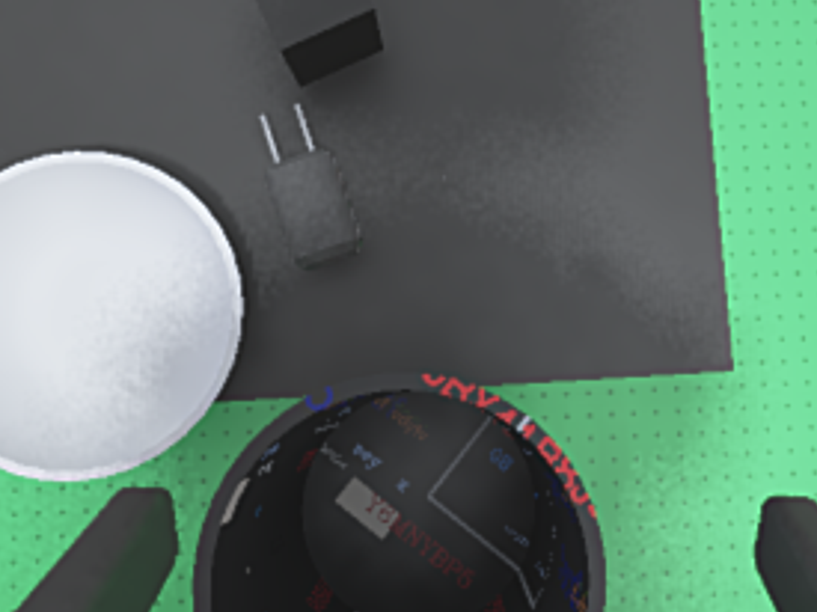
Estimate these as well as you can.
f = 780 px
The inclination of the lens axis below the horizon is 84 degrees.
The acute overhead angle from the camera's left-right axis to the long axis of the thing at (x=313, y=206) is 71 degrees.
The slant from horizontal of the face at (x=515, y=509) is 0 degrees.
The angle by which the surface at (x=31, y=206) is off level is 57 degrees.
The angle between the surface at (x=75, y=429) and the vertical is 44 degrees.
